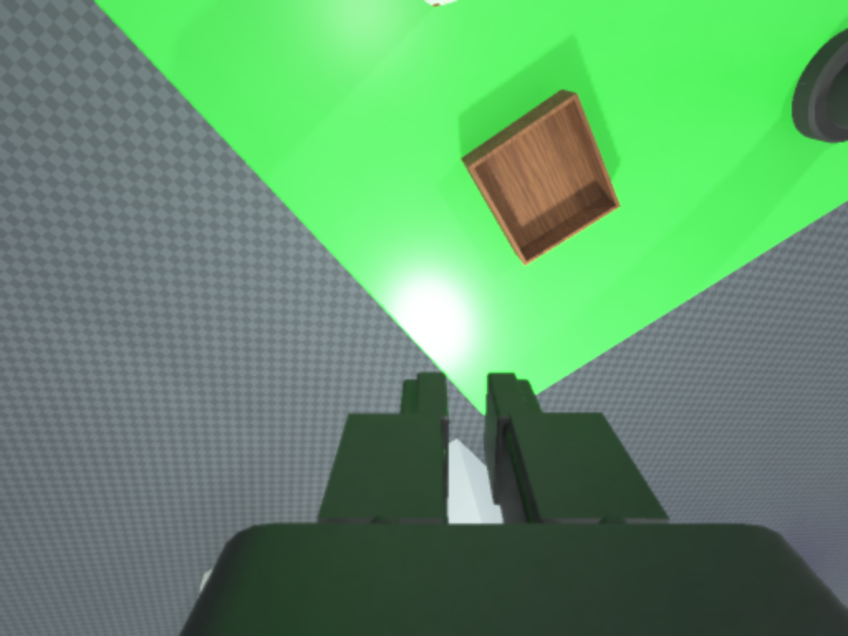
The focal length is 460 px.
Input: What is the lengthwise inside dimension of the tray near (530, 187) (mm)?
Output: 98mm.
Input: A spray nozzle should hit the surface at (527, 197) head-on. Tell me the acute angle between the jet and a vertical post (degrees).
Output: 0 deg.
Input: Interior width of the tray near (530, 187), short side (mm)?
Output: 88mm.
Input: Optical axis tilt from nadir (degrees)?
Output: 33 deg.
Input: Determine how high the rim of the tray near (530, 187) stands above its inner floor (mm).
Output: 25mm.
